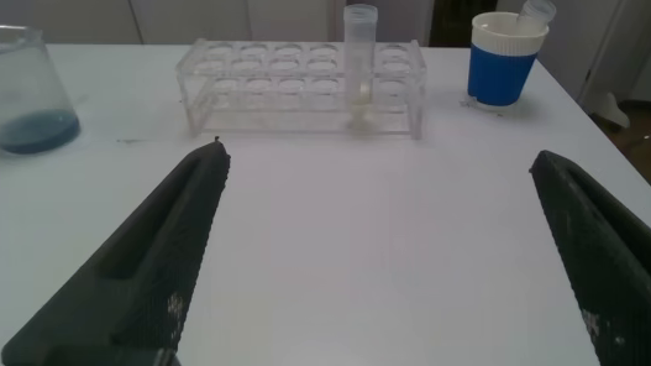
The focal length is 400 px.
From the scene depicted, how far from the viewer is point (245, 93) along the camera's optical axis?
0.400 m

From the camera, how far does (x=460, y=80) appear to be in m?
0.506

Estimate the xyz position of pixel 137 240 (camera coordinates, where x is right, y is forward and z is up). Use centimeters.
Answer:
(-3.9, 8.5, -1.2)

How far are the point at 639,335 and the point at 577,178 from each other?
0.140ft

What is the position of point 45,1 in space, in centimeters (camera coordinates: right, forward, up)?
(-84.2, 123.5, 54.5)

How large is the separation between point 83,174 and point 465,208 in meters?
0.342

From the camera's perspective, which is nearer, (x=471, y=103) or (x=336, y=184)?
(x=336, y=184)

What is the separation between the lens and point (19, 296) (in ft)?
0.914

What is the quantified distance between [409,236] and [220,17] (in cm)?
127.4

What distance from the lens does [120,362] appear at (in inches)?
2.47

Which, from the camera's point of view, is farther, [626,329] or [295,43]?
[295,43]

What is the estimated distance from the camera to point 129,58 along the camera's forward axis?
0.581 metres

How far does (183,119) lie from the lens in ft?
1.481

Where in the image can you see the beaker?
(11,88)

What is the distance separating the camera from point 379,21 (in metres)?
1.230

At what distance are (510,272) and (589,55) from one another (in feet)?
4.954

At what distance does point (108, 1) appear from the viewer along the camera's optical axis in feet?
4.361

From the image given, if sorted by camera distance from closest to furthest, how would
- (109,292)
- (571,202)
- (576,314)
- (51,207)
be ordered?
(109,292), (571,202), (576,314), (51,207)
